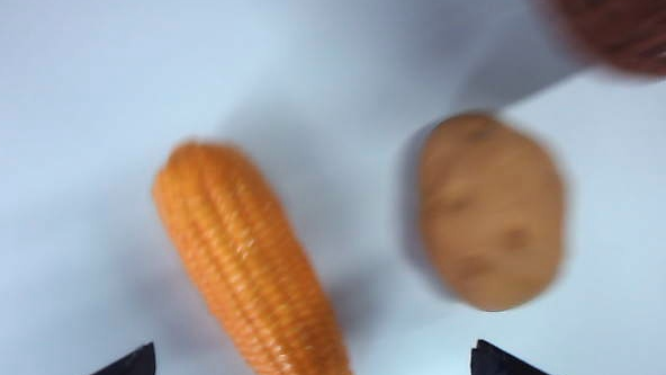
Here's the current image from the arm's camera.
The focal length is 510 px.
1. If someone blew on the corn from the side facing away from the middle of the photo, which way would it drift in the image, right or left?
right
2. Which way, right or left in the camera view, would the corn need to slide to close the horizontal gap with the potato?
right
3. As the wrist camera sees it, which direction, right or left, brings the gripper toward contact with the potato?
right
